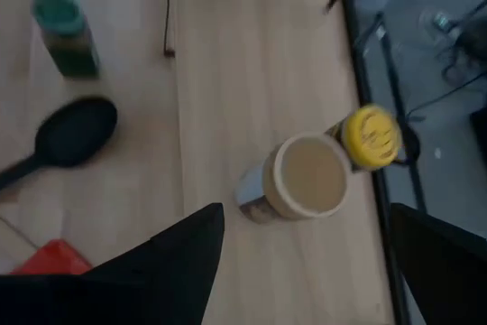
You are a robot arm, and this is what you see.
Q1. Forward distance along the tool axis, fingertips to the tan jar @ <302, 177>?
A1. The tan jar @ <302, 177>: 0.088 m.

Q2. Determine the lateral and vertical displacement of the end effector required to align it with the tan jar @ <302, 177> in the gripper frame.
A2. Shift 0.006 m right and 0.023 m down.

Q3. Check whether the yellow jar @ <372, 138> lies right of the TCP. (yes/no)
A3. yes

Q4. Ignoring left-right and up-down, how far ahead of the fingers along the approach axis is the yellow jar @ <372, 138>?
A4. About 0.128 m along the axis.

